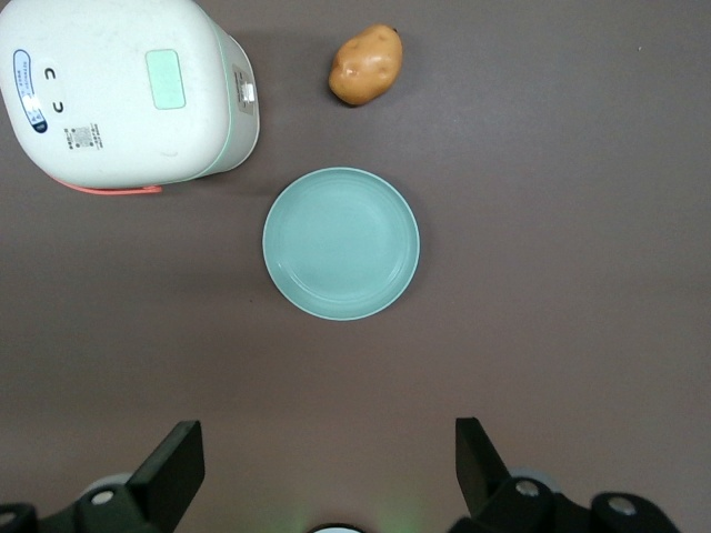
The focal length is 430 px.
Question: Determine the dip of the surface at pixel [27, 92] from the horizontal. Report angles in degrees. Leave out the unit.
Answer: 1

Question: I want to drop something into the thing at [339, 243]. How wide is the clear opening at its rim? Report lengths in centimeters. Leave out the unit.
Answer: 18.0

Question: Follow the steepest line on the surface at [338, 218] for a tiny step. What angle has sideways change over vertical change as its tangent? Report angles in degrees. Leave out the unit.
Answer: 88

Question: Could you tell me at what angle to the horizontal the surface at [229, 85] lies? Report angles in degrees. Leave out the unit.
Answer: 86

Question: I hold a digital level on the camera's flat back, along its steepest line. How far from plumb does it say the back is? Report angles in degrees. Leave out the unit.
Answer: 75

